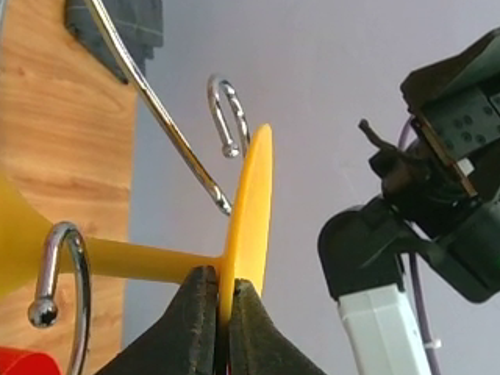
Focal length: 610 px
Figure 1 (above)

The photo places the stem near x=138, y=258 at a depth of 15 cm.
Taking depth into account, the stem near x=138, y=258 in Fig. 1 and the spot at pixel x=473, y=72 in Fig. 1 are 29 cm apart.
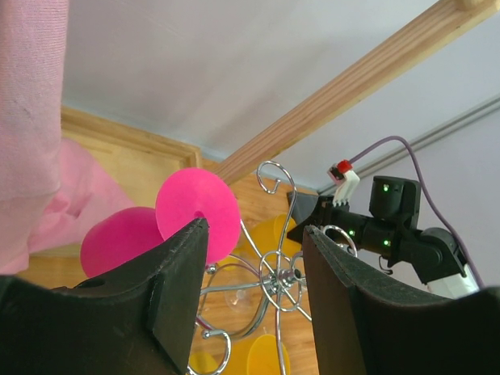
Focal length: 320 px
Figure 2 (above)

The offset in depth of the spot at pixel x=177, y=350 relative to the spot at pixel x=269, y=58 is -48 cm.
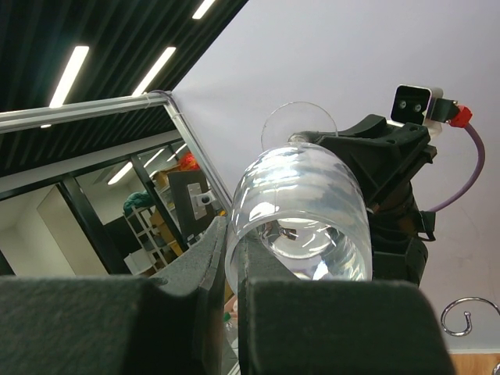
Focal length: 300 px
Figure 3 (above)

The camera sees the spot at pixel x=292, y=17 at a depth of 67 cm.
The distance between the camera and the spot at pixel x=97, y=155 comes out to 412 cm.
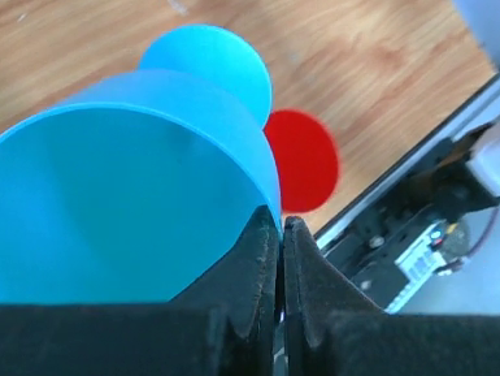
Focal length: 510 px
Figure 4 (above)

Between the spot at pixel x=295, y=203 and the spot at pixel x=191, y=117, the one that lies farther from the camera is the spot at pixel x=295, y=203.
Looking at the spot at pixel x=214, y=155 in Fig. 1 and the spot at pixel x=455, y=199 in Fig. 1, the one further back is the spot at pixel x=214, y=155 in Fig. 1.
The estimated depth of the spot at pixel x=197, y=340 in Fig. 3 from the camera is 6 cm.
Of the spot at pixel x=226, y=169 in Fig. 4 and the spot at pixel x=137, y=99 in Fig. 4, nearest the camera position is the spot at pixel x=137, y=99 in Fig. 4.
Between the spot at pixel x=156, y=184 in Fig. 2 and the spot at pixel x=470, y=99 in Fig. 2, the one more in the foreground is the spot at pixel x=156, y=184 in Fig. 2.
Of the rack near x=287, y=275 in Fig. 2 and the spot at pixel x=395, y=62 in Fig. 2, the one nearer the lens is the rack near x=287, y=275 in Fig. 2.
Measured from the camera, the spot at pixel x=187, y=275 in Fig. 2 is 11 cm away.
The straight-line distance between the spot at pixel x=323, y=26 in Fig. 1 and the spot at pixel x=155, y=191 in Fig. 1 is 34 cm.
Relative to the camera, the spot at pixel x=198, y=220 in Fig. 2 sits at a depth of 14 cm.
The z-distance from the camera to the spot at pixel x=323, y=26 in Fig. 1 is 87 cm.
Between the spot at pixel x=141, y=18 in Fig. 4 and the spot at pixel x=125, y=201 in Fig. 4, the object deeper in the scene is the spot at pixel x=141, y=18 in Fig. 4.
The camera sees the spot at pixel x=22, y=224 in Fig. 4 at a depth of 15 cm.
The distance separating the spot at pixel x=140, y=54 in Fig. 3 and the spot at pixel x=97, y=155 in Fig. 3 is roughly 196 cm.
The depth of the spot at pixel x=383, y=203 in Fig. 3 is 29 cm.
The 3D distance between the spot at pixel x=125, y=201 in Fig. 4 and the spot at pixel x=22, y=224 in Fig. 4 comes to 4 cm.
